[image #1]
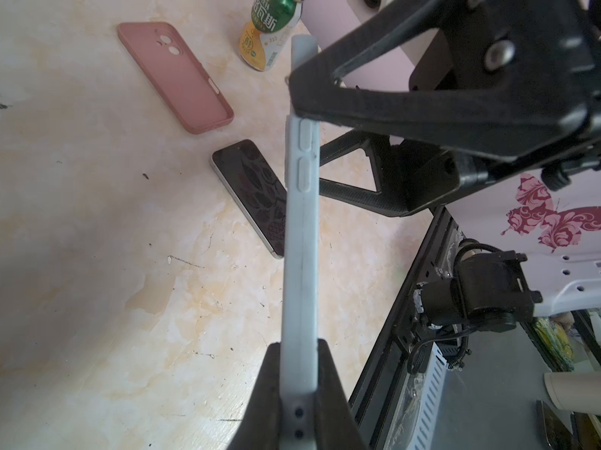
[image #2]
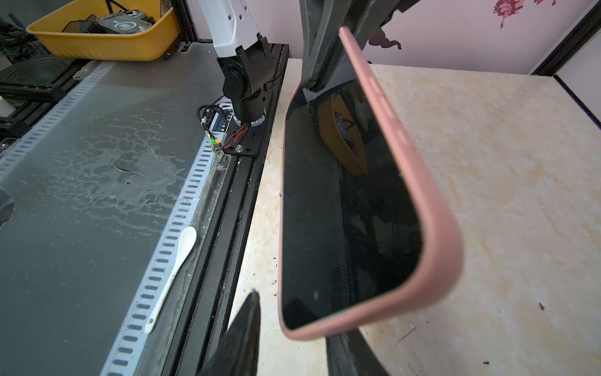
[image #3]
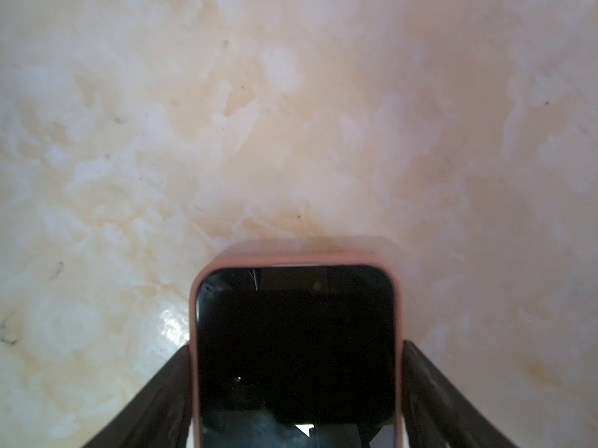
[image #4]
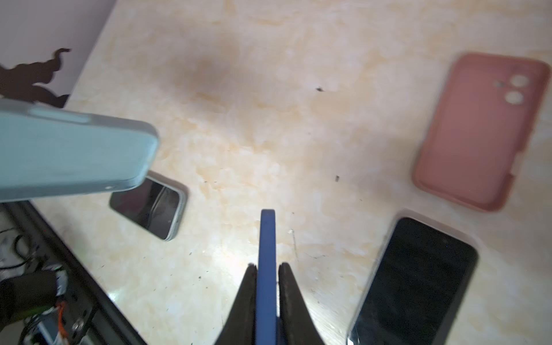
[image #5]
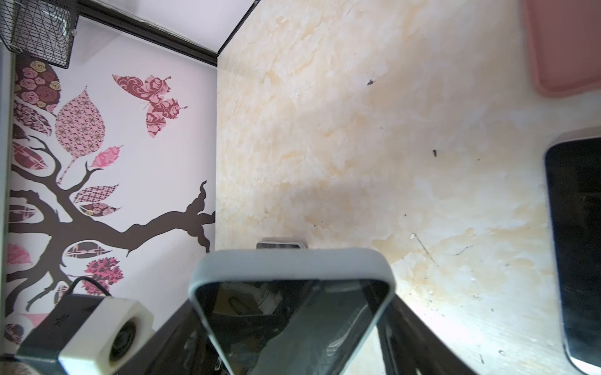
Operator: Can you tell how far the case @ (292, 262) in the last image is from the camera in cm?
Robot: 6.3 cm
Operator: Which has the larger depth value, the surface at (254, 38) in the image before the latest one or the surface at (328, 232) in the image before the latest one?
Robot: the surface at (254, 38) in the image before the latest one
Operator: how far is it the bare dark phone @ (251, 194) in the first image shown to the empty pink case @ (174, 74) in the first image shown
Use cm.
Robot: 17.6 cm
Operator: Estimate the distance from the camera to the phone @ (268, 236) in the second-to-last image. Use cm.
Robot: 8.8 cm
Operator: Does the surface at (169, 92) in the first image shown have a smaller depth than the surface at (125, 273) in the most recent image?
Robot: yes
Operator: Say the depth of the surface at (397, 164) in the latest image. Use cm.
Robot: 24.0 cm
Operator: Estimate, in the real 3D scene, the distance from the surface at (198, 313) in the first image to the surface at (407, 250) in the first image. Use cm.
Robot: 39.5 cm
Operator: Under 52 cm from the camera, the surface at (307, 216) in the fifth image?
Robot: yes
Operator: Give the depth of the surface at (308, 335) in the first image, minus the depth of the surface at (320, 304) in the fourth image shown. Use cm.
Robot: -14.7 cm
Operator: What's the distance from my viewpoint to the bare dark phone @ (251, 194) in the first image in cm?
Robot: 31.0 cm
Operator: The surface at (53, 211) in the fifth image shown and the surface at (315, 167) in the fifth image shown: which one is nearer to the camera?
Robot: the surface at (315, 167) in the fifth image shown
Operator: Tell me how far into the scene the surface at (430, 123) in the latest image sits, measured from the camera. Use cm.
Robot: 21.6 cm
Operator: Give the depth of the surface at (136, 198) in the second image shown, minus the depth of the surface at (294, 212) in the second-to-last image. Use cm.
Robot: 11.2 cm
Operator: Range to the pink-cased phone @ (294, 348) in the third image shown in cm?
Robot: 8.5 cm
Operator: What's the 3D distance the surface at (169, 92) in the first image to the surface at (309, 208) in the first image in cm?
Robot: 30.7 cm
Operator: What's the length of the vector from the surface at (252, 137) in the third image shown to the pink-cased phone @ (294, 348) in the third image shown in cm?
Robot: 7.2 cm
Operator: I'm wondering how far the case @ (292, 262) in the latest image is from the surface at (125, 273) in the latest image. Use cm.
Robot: 72.0 cm
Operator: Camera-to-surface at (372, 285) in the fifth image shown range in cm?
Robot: 6.4 cm
